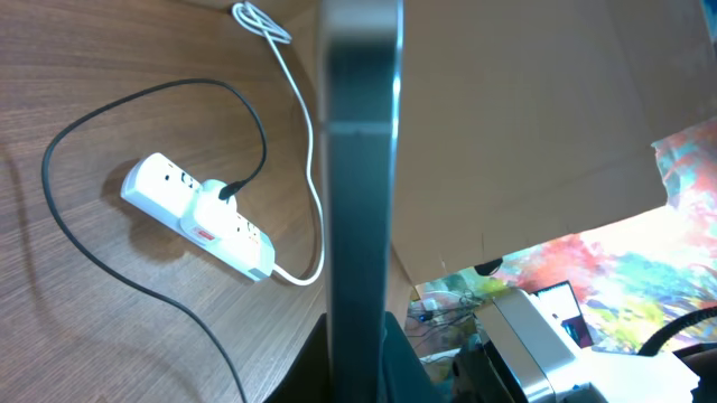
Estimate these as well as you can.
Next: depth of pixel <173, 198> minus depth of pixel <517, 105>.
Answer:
-42.8 centimetres.
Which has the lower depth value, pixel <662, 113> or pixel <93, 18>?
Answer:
Pixel <93, 18>.
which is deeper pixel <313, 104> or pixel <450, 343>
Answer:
Pixel <450, 343>.
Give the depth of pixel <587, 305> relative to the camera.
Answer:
242.8 centimetres.
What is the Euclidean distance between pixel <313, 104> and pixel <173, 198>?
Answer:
54.9 centimetres.
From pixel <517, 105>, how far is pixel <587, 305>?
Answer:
220.5 centimetres.
